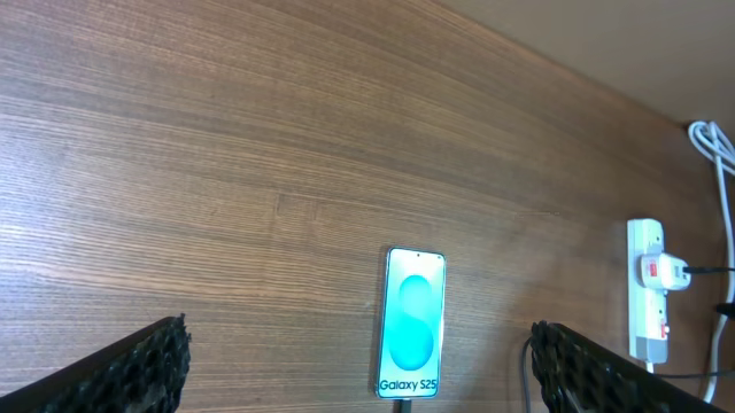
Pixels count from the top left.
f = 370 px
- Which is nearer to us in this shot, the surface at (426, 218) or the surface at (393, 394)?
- The surface at (393, 394).
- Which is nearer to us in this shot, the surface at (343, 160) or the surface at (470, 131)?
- The surface at (343, 160).
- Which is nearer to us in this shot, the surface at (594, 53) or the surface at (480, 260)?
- The surface at (480, 260).
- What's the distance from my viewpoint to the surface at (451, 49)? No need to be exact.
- Around 468mm.
